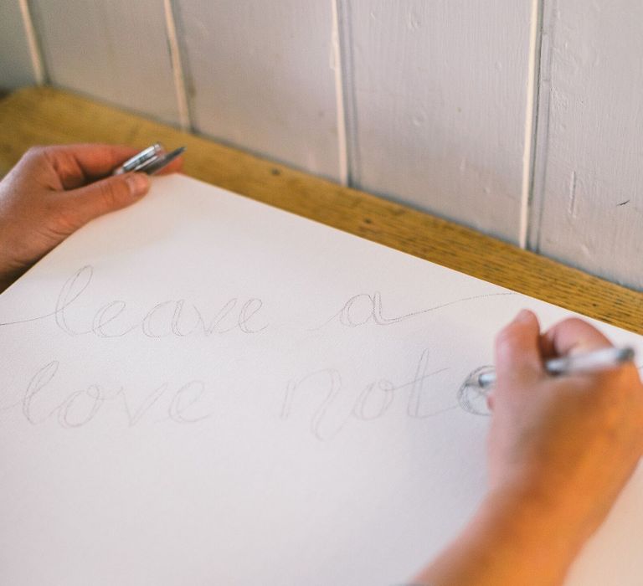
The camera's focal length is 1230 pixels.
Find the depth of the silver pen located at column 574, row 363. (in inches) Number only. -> 30.7
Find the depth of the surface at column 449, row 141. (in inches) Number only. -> 40.4
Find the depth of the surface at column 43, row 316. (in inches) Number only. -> 37.1
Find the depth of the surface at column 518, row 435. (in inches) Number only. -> 30.3
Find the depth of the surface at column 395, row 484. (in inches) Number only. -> 31.2
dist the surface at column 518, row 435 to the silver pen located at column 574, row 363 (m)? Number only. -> 0.059
